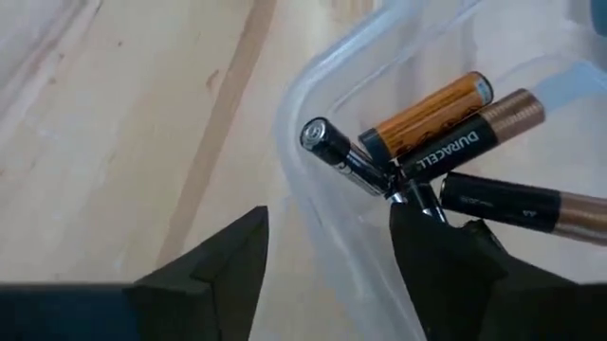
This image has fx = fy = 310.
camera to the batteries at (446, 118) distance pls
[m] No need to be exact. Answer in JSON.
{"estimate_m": 0.12}
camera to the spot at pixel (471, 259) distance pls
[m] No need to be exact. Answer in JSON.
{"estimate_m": 0.07}
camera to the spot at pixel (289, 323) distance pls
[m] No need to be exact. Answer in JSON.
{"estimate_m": 0.15}
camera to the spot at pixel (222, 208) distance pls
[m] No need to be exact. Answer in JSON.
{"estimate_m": 0.17}
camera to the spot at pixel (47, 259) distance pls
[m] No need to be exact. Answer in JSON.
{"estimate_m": 0.14}
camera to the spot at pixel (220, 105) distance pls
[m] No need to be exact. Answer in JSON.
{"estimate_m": 0.19}
